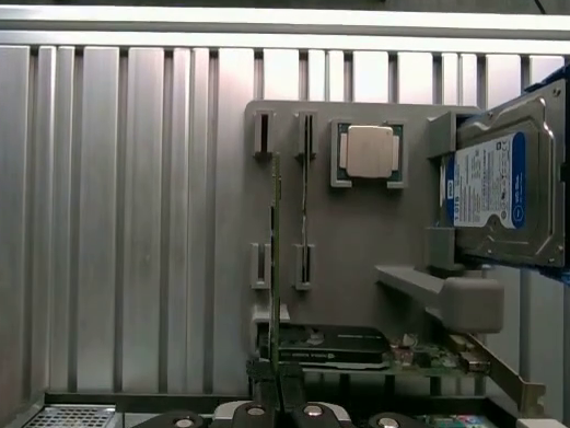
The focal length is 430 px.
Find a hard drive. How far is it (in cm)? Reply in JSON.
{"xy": [519, 184], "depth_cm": 25.9}
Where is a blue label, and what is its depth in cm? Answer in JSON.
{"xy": [519, 140], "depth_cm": 26.0}
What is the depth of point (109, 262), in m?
0.38
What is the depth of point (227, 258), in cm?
37.4
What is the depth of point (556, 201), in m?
0.23
